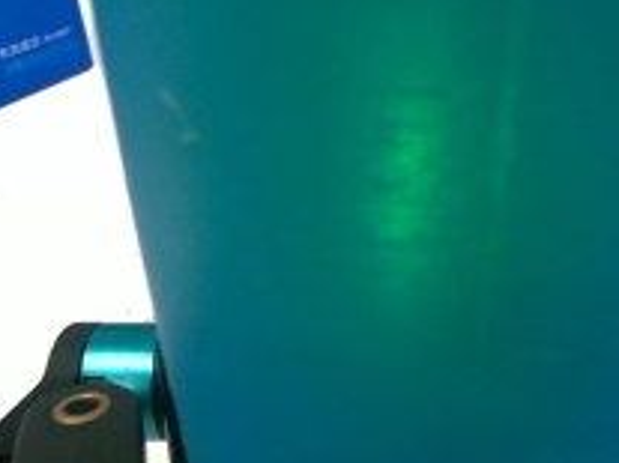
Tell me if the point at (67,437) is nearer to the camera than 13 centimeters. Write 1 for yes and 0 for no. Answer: 1
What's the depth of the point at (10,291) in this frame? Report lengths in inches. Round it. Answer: roughly 10 inches
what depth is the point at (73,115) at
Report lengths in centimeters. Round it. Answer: roughly 37 centimeters
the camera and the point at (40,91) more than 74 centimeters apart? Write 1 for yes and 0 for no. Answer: 0
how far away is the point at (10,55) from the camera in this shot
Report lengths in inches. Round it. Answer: roughly 15 inches
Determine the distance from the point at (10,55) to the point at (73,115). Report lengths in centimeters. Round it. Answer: roughly 5 centimeters
